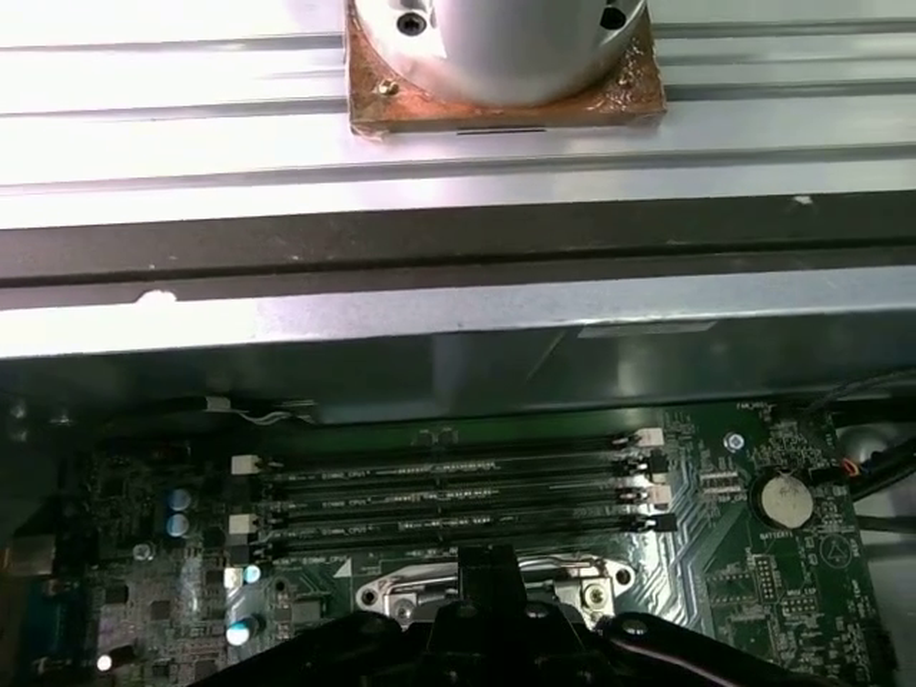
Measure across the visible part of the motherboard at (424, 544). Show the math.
Actual size: about 29.2 cm
Edge pixels: (86, 545), (860, 543)
Size in pixels = sqrt((860 - 86)^2 + (545 - 543)^2) = 774 px
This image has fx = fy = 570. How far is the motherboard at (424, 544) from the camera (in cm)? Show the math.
Depth = focal length * actual size / size in pixels = 570 * 29.2 / 774 = 21.5 cm
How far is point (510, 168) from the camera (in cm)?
27.7
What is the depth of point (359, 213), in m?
0.08
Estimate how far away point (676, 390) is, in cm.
20.3
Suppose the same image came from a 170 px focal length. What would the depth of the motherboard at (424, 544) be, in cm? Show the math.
Depth = focal length * actual size / size in pixels = 170 * 29.2 / 774 = 6.4 cm
